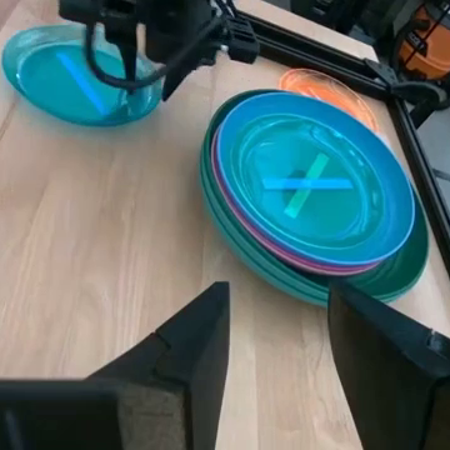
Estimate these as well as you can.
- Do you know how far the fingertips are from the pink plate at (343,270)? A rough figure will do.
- 235 millimetres
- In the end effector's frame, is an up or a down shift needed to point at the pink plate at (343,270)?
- down
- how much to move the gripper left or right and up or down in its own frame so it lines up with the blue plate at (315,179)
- 63 millimetres to the right / 39 millimetres down
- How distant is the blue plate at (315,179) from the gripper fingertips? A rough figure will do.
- 298 millimetres
